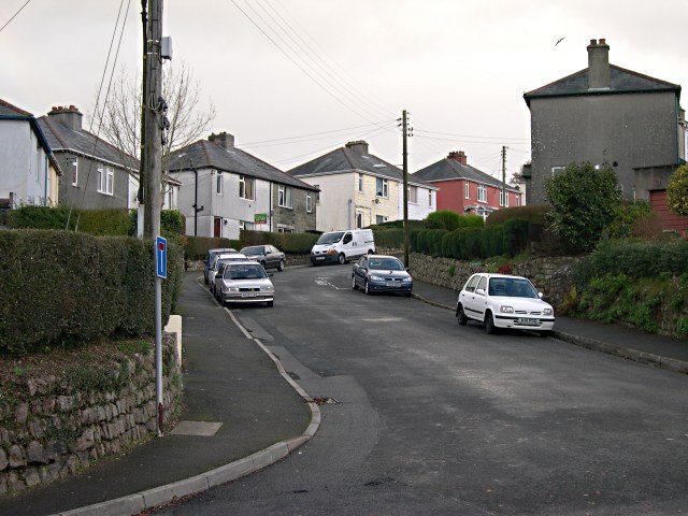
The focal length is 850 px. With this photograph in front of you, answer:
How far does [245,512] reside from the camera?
25.7 feet

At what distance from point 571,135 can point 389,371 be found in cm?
2755

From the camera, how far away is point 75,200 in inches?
1598

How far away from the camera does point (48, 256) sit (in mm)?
9078

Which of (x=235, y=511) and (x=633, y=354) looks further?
(x=633, y=354)

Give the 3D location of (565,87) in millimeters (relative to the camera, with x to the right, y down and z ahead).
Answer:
(10790, -8282, 41500)

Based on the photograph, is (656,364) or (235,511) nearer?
(235,511)

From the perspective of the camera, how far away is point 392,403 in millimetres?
13625

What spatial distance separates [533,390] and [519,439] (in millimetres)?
3875

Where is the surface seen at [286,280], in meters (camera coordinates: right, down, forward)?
(-2.75, 1.05, 40.78)

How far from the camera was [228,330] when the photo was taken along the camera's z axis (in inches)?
896

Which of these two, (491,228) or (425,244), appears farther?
(425,244)

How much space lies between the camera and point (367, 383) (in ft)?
51.2

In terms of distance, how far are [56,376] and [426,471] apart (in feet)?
13.2

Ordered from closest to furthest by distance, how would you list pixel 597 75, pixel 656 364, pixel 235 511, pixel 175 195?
1. pixel 235 511
2. pixel 656 364
3. pixel 597 75
4. pixel 175 195

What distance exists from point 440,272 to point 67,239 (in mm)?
30636

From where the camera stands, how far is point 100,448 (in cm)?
945

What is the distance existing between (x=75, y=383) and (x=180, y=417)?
3311mm

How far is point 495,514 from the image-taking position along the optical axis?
746 centimetres

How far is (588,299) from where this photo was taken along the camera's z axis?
1024 inches

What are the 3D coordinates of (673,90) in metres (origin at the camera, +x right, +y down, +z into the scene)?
(15.24, -7.73, 39.50)

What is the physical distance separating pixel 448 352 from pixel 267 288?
1143 cm

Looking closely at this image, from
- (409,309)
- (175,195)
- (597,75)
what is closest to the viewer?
(409,309)
